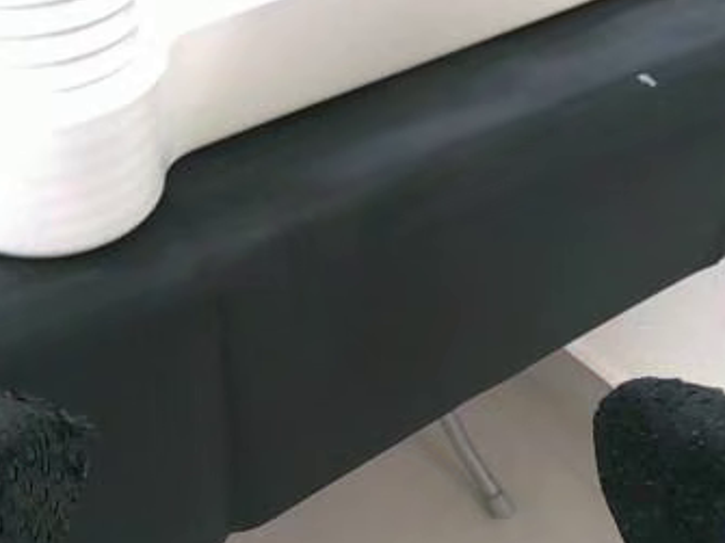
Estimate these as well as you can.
**Please compare the spot at pixel [446, 113] and the spot at pixel [107, 208] and say which is nearer to the camera.**
the spot at pixel [107, 208]

**Am I right that the spot at pixel [130, 154] is closer to the camera than the spot at pixel [427, 234], or not?**
yes

**From the camera, how far is the spot at pixel [715, 87]? Roughly is fine. Don't use digits.**
thirty-four centimetres

**How far away does the spot at pixel [546, 208] sit from the point where this was shot? Roughly is fine. Don't use digits.**
thirty-one centimetres

**In this picture, how far from the camera is the spot at pixel [338, 83]? Roughly is fine. Don't use digits.**
twenty-eight centimetres

**Between the spot at pixel [715, 87] and the spot at pixel [338, 83], how far is it? Roughly is fine. Don't use digits.**
fifteen centimetres

